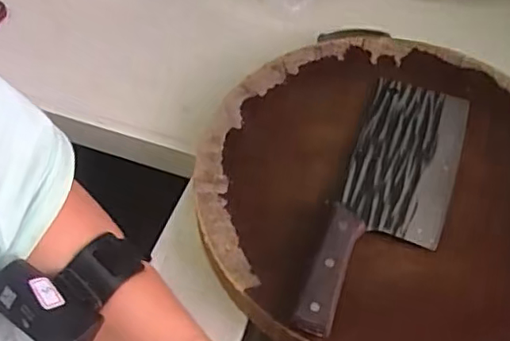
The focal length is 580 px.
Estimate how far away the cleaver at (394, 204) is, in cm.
52.3
